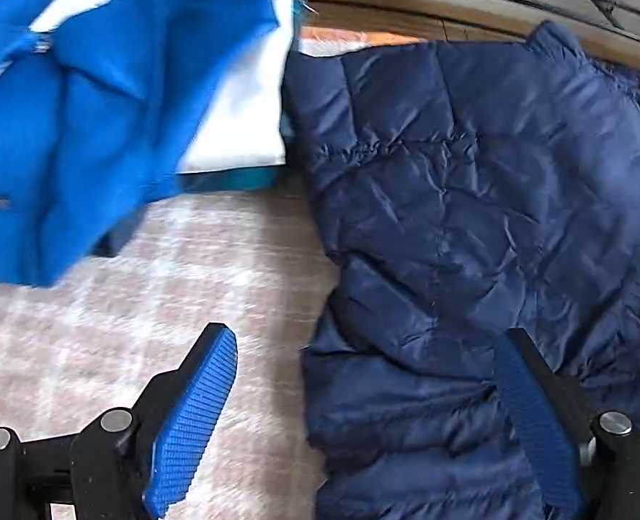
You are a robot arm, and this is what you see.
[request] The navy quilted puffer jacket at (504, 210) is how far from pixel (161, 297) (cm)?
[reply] 20.6 cm
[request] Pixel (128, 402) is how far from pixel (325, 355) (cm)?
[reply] 10.8 cm
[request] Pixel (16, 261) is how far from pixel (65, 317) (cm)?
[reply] 4.6 cm
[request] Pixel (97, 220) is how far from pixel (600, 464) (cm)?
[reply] 20.3 cm
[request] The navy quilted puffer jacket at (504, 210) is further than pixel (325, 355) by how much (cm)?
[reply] 4.4 cm
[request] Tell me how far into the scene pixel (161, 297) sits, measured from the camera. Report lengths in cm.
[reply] 24.2 cm
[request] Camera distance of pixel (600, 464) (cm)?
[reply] 6.3 cm
